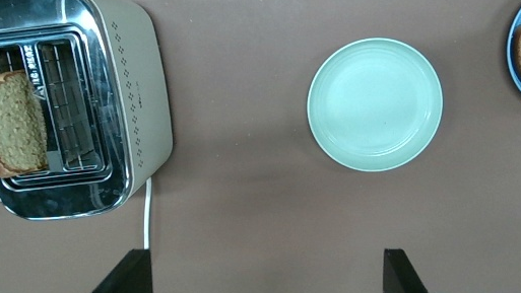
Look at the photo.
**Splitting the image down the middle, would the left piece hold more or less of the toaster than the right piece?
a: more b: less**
a: more

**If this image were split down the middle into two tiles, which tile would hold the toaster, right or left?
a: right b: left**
b: left

